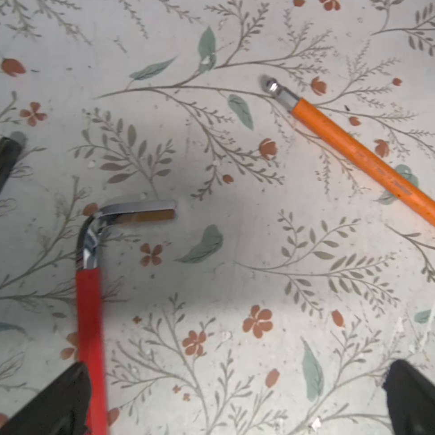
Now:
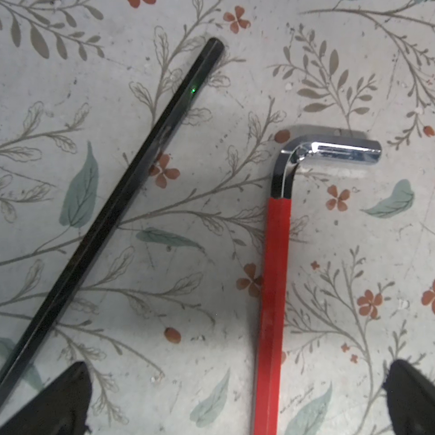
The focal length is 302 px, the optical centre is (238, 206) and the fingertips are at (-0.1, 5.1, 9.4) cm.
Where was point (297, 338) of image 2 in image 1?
[128, 391]
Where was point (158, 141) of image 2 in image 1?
out of view
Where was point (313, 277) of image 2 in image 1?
[136, 331]
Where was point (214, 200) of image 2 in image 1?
[29, 281]
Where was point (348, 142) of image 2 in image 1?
[146, 204]
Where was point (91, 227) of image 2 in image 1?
out of view
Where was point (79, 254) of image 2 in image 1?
out of view
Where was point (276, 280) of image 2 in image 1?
[88, 343]
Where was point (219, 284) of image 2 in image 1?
[43, 358]
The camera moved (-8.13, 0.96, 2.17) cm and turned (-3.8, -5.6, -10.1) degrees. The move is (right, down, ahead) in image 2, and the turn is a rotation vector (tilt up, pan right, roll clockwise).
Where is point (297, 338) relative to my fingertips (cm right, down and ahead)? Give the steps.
Same point in image 1: (128, 391)
Lens distortion: small
Without the rotation = (128, 391) rotated by (3.8, 5.6, 10.1) degrees = (137, 341)
Parallax in x = 137 - 297 = -160 px
Pixels from centre = 137 - 238 = -101 px
Depth = (focal length × move right - pixels from centre × move ahead) / parallax = (302 × (-8.13) - (-101) × 2.17) / (-160) = (-2455.26 - (-219.17)) / (-160) = -2236.09 / (-160) = 14.0 cm
Right of the camera ≈ 2.7 cm
Down from the camera ≈ 5.7 cm
From the fingertips = (right, down, depth) - fingertips = (2.7, 5.7, 14.0) - (-0.1, 5.1, 9.4) = (2.8, 0.6, 4.6) cm
Would closing now pinch that exact spot? no
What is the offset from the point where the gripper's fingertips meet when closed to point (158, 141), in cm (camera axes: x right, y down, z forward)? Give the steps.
Same point in image 1: out of view, so can't triangulate
Depth by eye ≈ 13.1 cm
Right of the camera ≈ -3.5 cm
Down from the camera ≈ -2.6 cm
From the fingertips = (right, down, depth) - fingertips = (-3.5, -2.6, 13.1) - (-0.1, 5.1, 9.4) = (-3.4, -7.7, 3.7) cm
Would closing now pinch that exact spot? no
